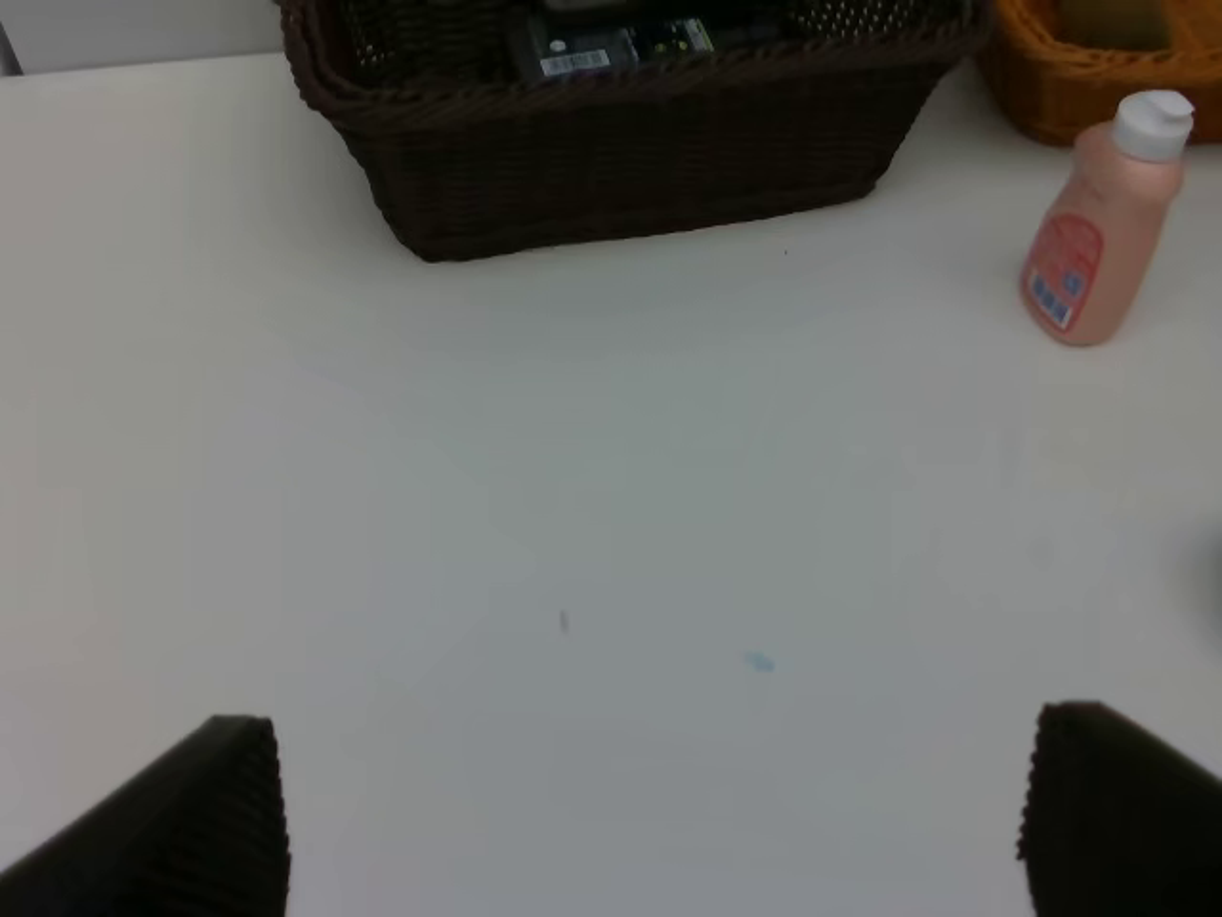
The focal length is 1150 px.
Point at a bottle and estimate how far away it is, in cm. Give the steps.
Location: (1096, 239)
Endpoints: (1056, 337), (1159, 90)
Apparent size = √((1159 − 1056)² + (337 − 90)²) = 268 px
Physical size ≈ 11.4 cm
Depth = focal length × physical size / apparent size = 1150 × 11.4 / 268 = 48.9 cm
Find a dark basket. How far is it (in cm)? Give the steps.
Location: (485, 163)
Endpoints: (338, 130), (905, 130)
Apparent size = 905 − 338 = 567 px
Physical size ≈ 25.4 cm
Depth = focal length × physical size / apparent size = 1150 × 25.4 / 567 = 51.5 cm
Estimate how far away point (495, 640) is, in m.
0.425
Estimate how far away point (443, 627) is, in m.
0.428
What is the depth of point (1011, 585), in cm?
44.8
